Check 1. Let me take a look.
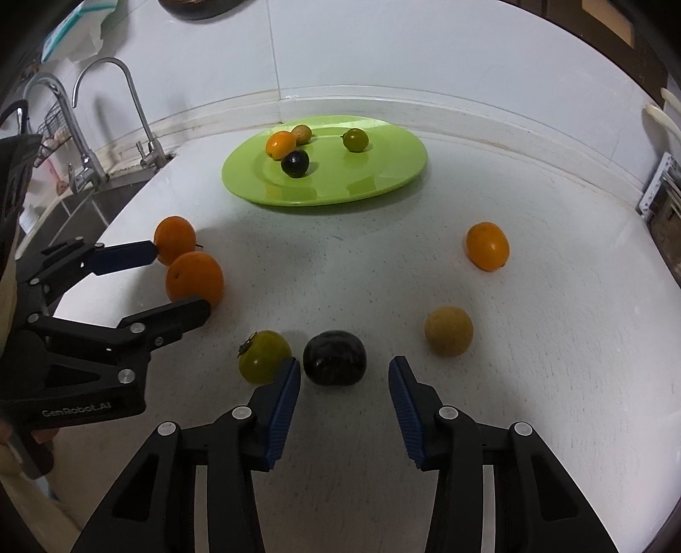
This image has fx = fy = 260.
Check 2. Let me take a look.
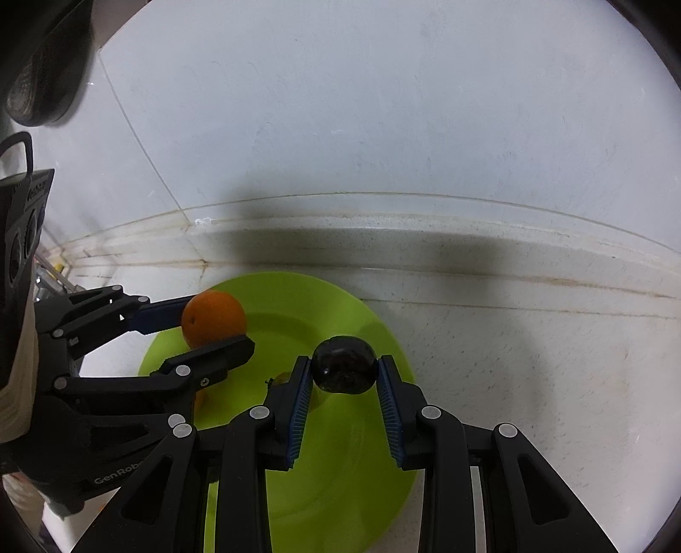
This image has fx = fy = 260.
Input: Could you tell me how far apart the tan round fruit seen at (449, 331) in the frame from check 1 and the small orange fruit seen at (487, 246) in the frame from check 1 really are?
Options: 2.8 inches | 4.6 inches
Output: 2.8 inches
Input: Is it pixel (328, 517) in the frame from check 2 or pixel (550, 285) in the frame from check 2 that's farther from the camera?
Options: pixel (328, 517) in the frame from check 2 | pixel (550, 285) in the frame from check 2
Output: pixel (550, 285) in the frame from check 2
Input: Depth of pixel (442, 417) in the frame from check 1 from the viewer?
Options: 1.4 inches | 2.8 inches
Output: 2.8 inches
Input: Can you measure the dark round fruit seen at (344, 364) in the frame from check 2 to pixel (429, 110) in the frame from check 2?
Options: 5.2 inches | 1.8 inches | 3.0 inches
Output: 5.2 inches
